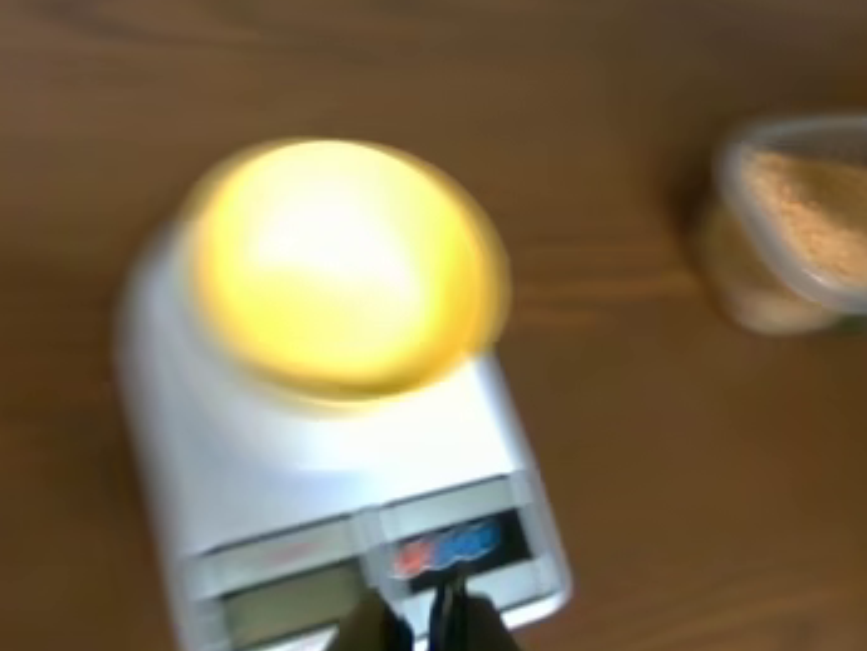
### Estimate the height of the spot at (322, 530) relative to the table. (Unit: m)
0.021 m

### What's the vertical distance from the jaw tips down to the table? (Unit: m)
0.245 m

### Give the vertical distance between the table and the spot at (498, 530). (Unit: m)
0.019 m

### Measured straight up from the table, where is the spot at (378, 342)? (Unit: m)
0.037 m

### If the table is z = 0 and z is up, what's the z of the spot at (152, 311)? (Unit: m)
0.034 m

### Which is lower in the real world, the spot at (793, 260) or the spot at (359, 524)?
the spot at (359, 524)

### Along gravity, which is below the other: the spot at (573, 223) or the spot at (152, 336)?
the spot at (573, 223)

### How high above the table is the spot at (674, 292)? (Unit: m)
0.000 m

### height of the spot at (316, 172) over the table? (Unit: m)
0.077 m

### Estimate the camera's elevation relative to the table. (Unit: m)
0.341 m

